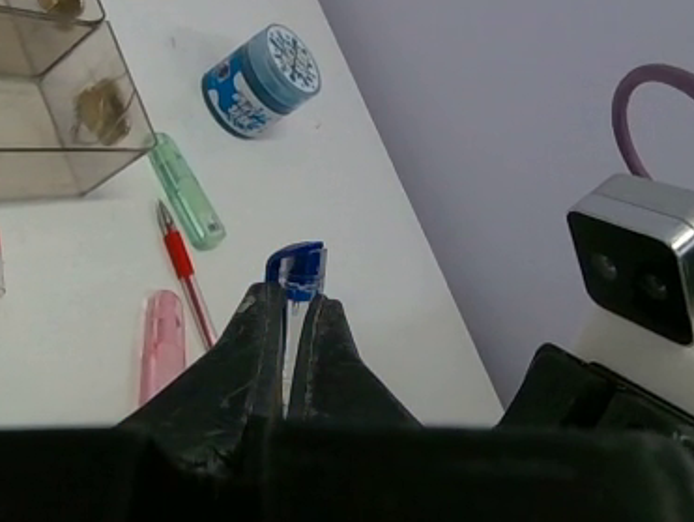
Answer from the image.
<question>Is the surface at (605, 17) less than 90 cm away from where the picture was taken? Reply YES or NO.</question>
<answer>YES</answer>
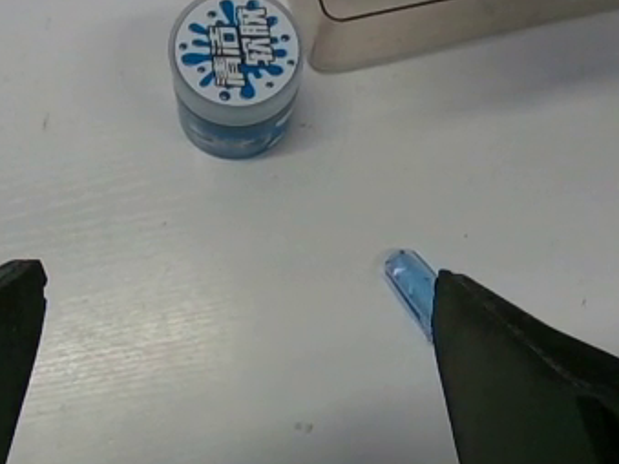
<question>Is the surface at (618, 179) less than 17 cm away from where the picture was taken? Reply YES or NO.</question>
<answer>NO</answer>
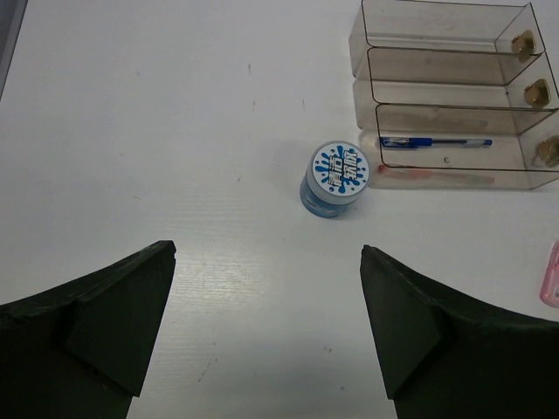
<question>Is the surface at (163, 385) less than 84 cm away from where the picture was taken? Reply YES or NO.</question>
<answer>YES</answer>
